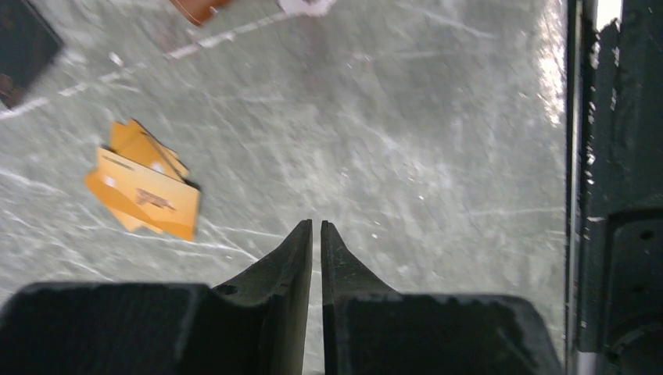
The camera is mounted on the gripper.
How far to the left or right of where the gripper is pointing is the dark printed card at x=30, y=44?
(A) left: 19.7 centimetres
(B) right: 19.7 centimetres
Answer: A
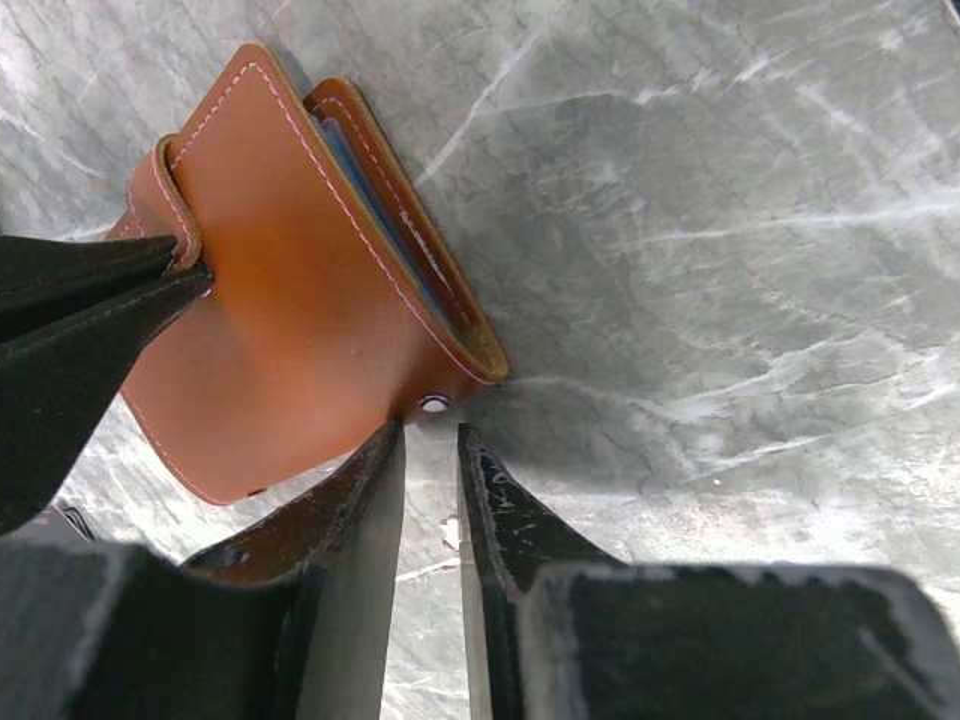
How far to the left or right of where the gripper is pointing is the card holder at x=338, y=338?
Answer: left: 2.0 centimetres
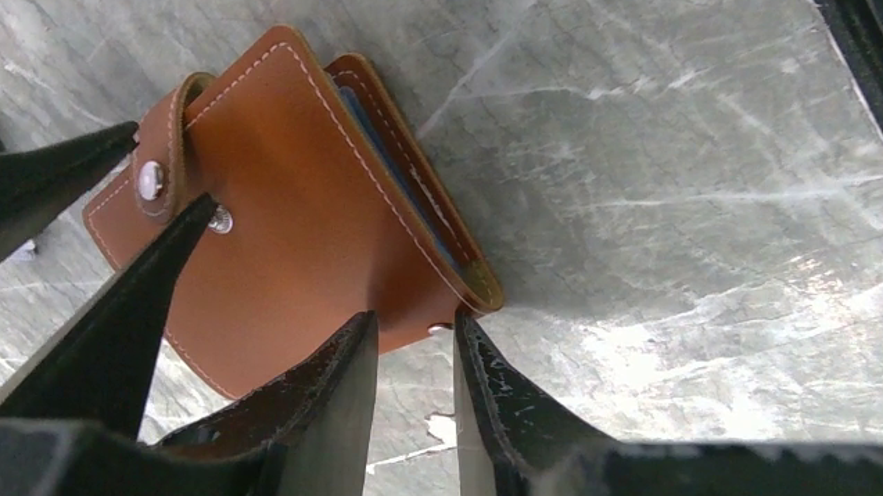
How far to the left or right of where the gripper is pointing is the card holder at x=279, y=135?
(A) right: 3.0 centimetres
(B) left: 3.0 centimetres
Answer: B
